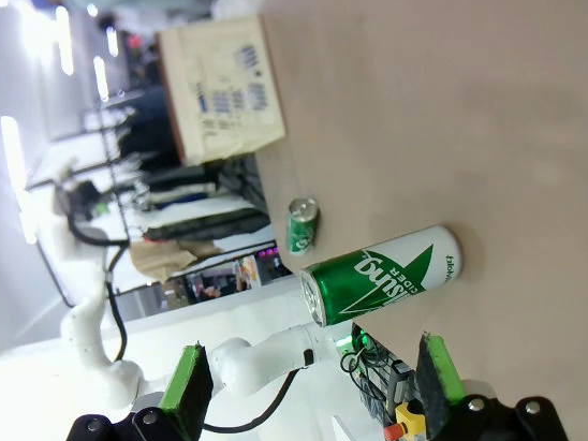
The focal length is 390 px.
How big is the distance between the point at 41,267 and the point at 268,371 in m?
2.394

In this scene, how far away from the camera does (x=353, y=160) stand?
490mm

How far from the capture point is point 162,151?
1.774 meters

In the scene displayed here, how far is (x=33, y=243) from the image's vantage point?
248.4cm

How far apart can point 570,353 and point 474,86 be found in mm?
200

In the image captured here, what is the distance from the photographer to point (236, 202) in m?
1.807

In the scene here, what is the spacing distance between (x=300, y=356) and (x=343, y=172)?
0.569 m

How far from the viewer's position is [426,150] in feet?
1.092

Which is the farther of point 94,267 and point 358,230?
point 94,267

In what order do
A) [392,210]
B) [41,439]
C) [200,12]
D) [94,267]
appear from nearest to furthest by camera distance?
[392,210] → [94,267] → [41,439] → [200,12]

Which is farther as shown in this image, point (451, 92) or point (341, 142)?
point (341, 142)

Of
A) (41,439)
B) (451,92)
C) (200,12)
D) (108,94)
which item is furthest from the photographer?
(108,94)

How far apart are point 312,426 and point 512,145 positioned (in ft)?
6.783

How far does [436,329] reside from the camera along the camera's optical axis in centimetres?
38.7

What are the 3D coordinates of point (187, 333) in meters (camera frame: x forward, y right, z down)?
(1.771, -0.509, 0.534)

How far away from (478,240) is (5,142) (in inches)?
133.14

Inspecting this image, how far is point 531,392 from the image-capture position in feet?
0.829

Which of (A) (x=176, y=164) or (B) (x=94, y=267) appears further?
(A) (x=176, y=164)

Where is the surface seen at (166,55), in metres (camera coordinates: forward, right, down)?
(0.639, -0.228, -0.297)

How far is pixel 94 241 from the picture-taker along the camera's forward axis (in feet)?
2.814

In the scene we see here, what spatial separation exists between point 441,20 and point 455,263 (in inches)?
7.75

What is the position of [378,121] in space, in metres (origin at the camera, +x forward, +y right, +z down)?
(0.403, 0.089, -0.105)

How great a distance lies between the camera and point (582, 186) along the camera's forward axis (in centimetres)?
18.3
